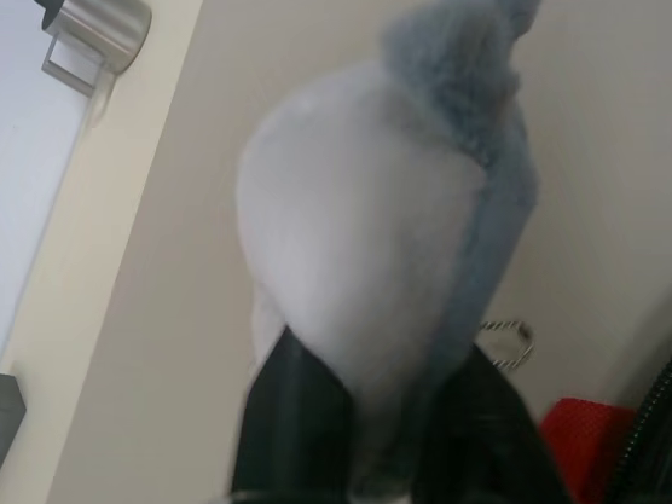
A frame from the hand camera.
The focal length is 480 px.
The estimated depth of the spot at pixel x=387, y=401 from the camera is 6 cm.
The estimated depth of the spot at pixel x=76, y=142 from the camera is 61 cm.
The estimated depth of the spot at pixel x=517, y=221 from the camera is 7 cm.
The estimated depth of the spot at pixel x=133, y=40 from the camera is 53 cm.
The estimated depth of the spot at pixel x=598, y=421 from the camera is 12 cm.
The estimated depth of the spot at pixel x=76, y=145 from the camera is 61 cm.
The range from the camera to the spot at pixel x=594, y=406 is 13 cm.
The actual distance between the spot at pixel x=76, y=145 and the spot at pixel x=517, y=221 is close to 67 cm.
